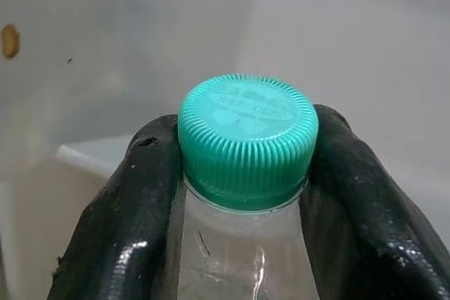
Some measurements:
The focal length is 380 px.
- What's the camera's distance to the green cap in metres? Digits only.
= 0.077
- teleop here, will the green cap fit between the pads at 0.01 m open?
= nope
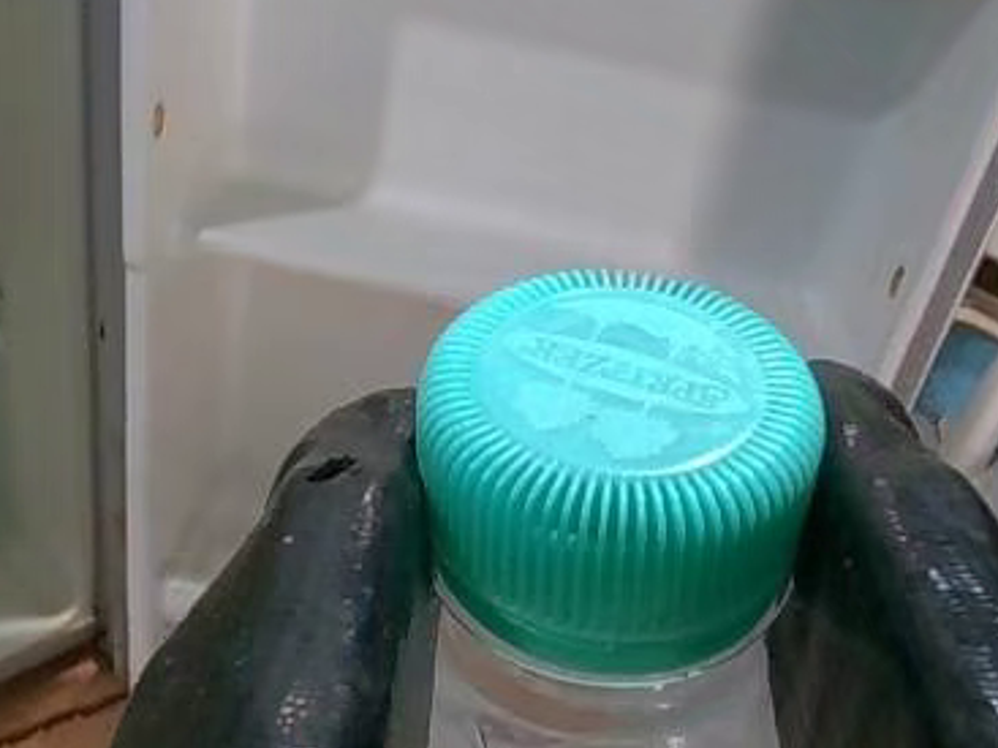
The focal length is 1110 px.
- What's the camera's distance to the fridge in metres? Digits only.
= 0.474
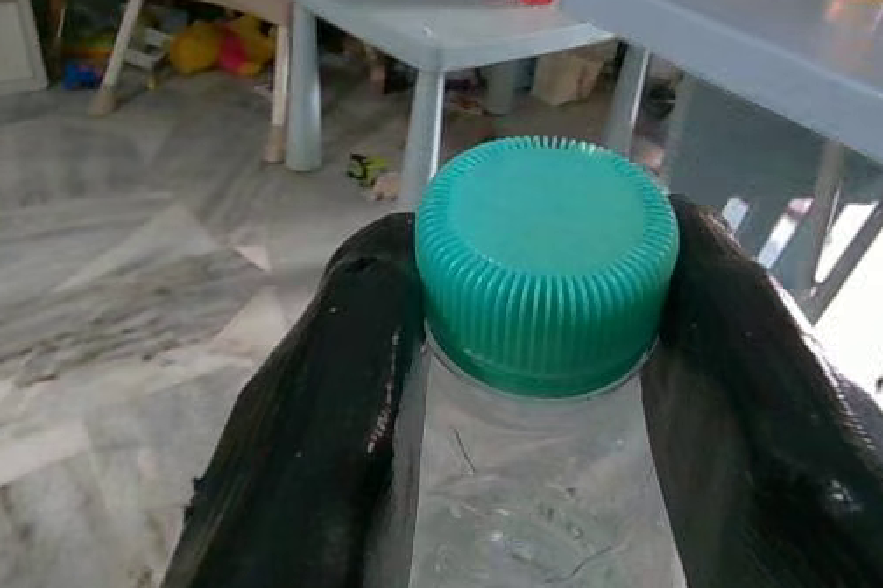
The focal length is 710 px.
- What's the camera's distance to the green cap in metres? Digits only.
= 0.079
